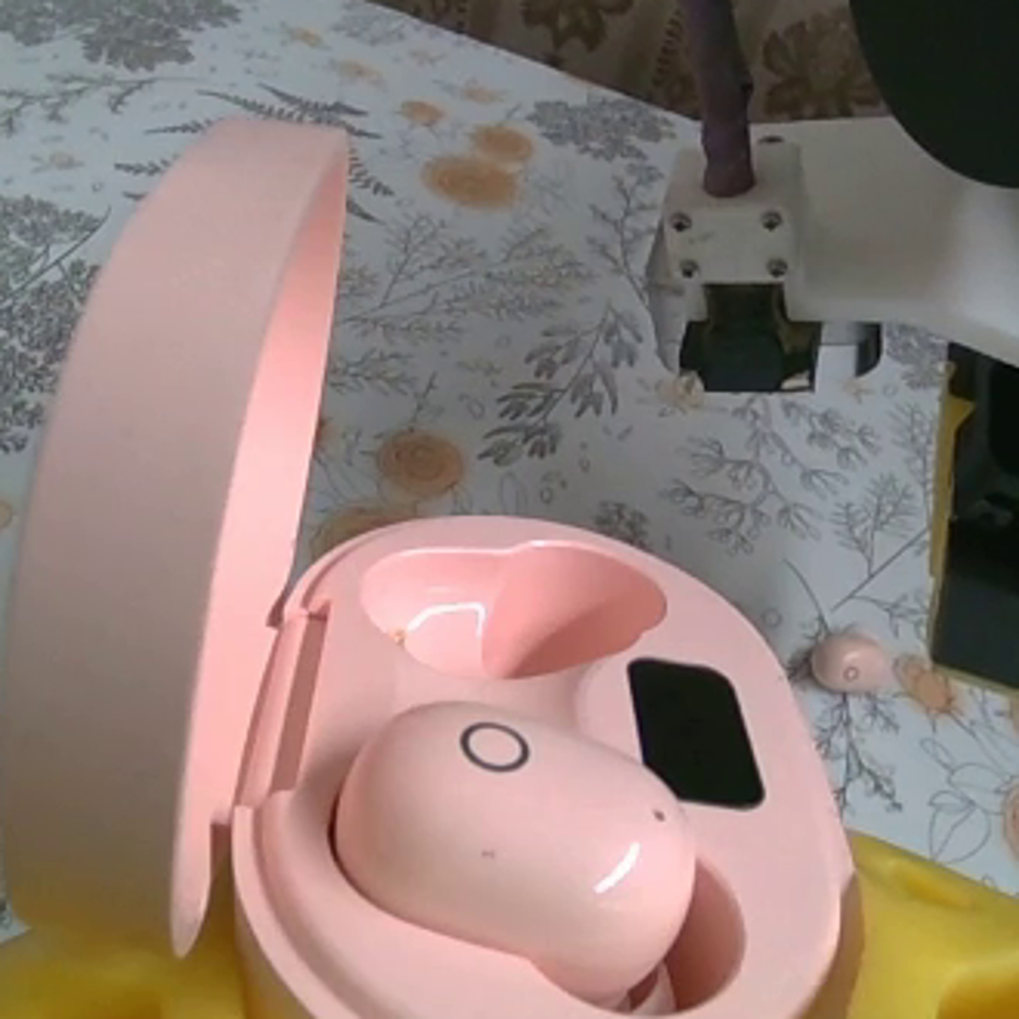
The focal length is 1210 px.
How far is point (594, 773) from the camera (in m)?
0.069
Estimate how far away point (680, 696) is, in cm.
8.8
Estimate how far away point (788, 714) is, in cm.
8.8
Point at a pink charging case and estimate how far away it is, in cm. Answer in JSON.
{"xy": [192, 699], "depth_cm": 5.6}
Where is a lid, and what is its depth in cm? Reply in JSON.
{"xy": [152, 572], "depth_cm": 5.4}
